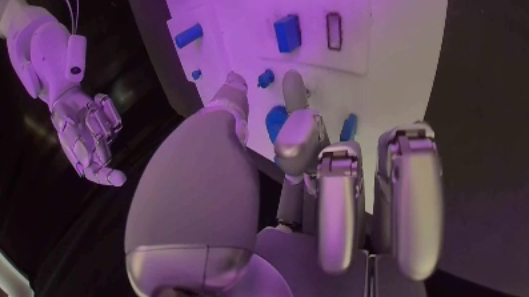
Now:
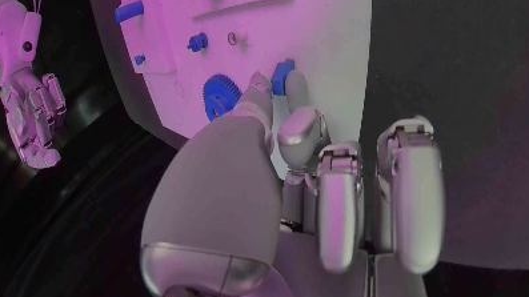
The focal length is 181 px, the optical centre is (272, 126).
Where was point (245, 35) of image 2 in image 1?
[316, 87]
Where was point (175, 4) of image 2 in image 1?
[240, 38]
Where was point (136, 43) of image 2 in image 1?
[192, 59]
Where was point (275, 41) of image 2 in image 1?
[343, 100]
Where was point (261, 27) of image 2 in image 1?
[332, 86]
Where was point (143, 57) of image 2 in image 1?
[199, 72]
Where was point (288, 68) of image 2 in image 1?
[354, 128]
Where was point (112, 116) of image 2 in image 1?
[150, 101]
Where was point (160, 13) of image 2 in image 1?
[222, 41]
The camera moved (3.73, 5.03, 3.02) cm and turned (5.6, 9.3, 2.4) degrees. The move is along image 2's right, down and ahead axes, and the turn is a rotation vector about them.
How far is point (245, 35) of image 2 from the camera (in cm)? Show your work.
Same point in image 1: (316, 87)
Lens distortion: too large to triangulate
Depth ≈ 15.0 cm
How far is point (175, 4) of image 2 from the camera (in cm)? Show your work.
Same point in image 1: (240, 38)
Lens distortion: too large to triangulate
Depth ≈ 17.5 cm
